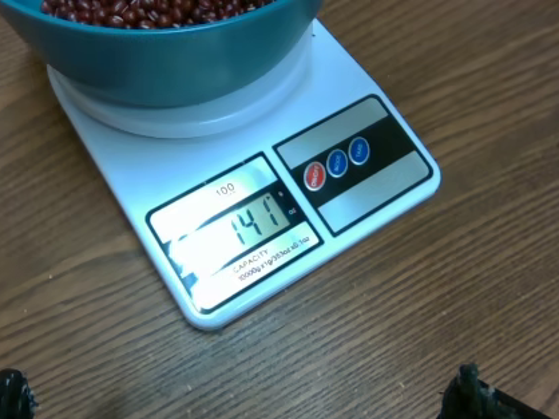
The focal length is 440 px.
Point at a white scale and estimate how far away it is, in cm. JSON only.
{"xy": [261, 176], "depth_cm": 21.5}
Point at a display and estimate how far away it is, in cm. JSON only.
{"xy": [205, 249], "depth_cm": 20.3}
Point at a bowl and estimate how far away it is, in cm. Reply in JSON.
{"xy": [169, 67], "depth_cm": 15.9}
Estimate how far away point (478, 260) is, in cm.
22.5
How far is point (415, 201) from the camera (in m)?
0.22
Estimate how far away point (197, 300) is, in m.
0.20
